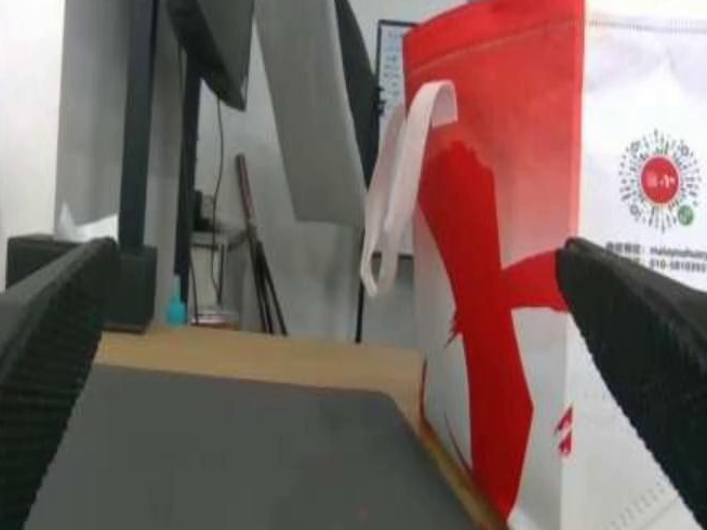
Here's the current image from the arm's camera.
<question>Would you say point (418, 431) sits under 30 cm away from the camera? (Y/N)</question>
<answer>N.</answer>
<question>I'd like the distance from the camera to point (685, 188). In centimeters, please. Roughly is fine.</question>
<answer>Around 33 cm.</answer>
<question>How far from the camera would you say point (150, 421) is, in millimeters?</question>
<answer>Its depth is about 483 mm.</answer>
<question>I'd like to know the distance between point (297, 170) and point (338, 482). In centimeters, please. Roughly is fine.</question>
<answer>I'd say 186 cm.</answer>
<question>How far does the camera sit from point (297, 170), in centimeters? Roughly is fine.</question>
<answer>Close to 222 cm.</answer>
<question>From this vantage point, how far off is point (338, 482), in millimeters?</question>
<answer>Its depth is about 427 mm.</answer>
